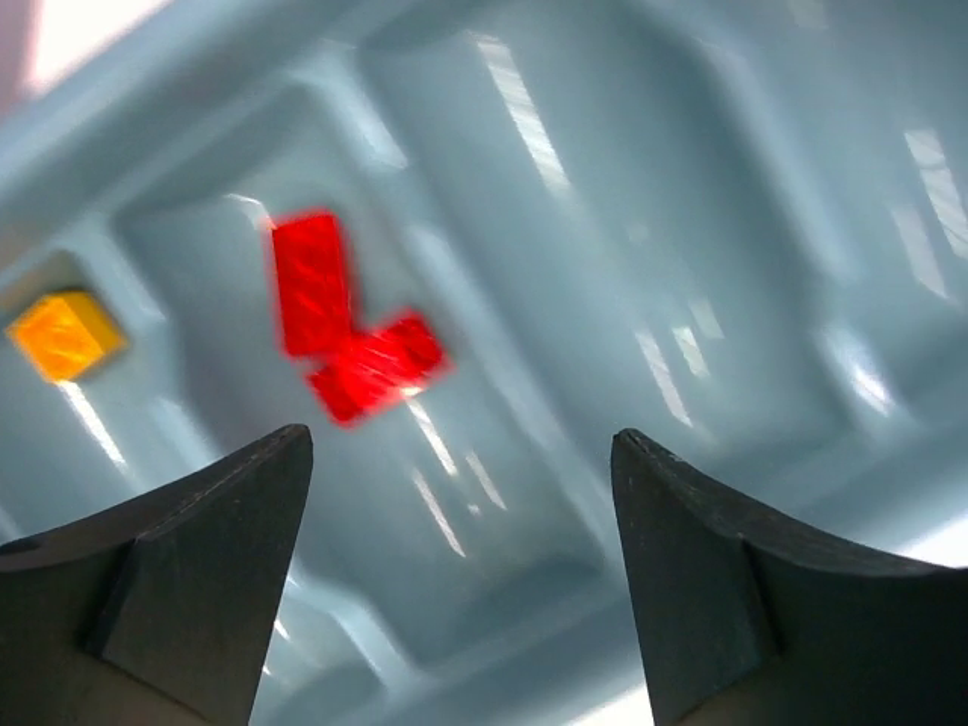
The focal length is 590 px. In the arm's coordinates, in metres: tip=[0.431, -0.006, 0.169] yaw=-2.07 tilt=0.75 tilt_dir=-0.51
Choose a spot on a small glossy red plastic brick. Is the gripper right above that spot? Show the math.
Small glossy red plastic brick: at (310, 253)
Where the gripper would land: (465, 371)
Gap right in the image: about -0.068 m
Gap up in the image: about 0.054 m
Image right, in the arm's axes = (cos(yaw), sin(yaw)) = (cos(-2.07), sin(-2.07)) = (-0.479, -0.878)
Image up, in the arm's axes = (-sin(yaw), cos(yaw)) = (0.878, -0.479)
Move = gap right * image right + gap up * image up = -0.068 * (-0.479, -0.878) + 0.054 * (0.878, -0.479) = (0.080, 0.034) m
Goal = tip + move = (0.431, -0.006) + (0.080, 0.034) = (0.511, 0.028) m
Distance to move = sqrt(0.080^2 + 0.034^2) = 0.087 m
Lined up (within 0.02 m)? 0.087 >= 0.02, so no
